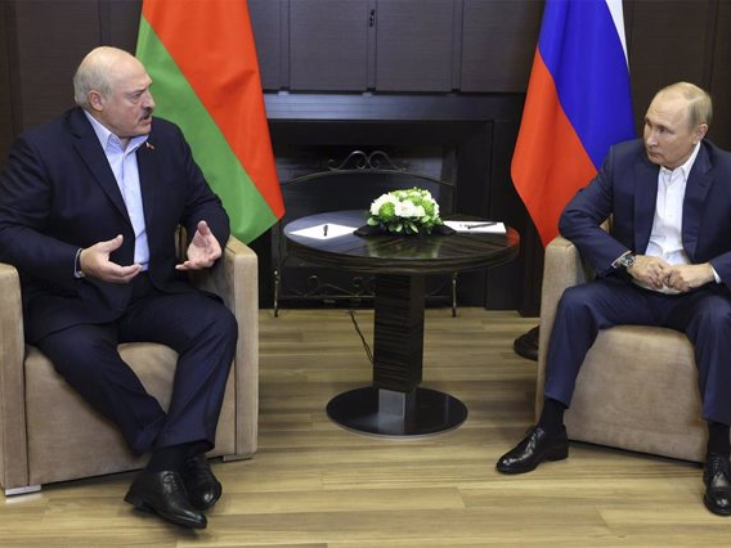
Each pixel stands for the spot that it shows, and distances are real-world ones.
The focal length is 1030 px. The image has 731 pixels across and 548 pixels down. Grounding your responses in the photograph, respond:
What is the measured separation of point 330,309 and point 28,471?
2135 millimetres

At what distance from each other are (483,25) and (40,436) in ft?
8.36

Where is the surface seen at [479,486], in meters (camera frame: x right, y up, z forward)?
(0.32, -0.60, 2.90)

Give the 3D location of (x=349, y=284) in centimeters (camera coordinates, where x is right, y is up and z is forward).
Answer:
(-7, -5, 479)

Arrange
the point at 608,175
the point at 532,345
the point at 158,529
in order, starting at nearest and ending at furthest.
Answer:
the point at 158,529 < the point at 608,175 < the point at 532,345

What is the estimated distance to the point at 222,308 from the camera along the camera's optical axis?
2.91 m

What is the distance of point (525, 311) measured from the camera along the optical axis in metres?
4.63

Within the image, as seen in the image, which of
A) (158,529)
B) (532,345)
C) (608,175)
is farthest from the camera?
(532,345)

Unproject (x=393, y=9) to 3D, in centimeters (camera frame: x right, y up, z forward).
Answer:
(12, 110, 430)

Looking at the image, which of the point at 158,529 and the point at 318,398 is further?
the point at 318,398

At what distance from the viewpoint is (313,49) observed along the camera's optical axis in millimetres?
4308

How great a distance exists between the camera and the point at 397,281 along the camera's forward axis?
10.7 feet

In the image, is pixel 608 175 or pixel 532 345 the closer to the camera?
pixel 608 175

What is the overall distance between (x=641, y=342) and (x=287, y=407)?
4.01ft

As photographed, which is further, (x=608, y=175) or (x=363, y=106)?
(x=363, y=106)

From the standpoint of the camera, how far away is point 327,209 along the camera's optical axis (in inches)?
185

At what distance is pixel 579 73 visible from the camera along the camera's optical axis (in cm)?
374

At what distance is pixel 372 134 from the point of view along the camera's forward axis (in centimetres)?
451

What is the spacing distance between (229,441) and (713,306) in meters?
1.43

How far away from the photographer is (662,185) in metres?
3.12

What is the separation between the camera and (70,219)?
2.87 m

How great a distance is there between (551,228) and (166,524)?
187 centimetres

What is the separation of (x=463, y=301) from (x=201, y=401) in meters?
2.26
